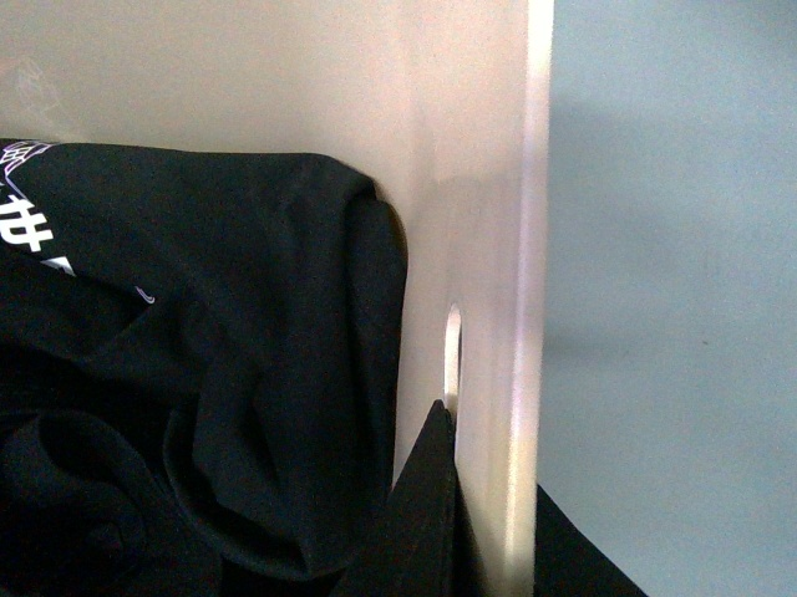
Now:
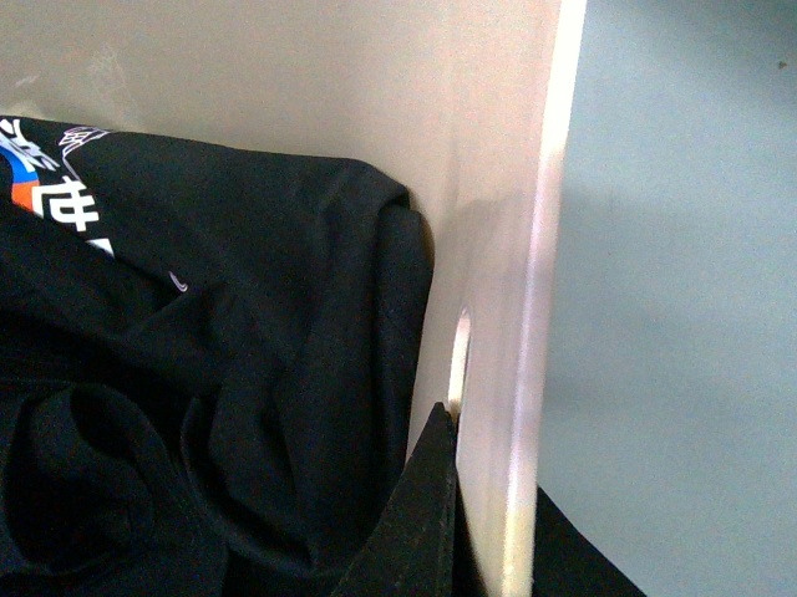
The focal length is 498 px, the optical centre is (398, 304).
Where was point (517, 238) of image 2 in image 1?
moved
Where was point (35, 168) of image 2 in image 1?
out of view
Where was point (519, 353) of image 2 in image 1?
moved
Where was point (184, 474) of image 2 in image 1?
moved
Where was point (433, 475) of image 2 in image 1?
on the gripper
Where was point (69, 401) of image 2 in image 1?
moved
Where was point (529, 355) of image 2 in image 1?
moved
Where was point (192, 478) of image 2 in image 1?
moved
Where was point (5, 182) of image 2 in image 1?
out of view
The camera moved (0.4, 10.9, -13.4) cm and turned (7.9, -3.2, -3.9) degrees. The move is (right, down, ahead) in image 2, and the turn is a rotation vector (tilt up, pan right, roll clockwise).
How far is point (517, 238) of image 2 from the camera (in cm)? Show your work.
In image 1: it moved, so can't triangulate
Estimated depth: about 7.0 cm
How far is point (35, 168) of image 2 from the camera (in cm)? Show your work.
In image 1: out of view, so can't triangulate
Estimated depth: about 23.6 cm
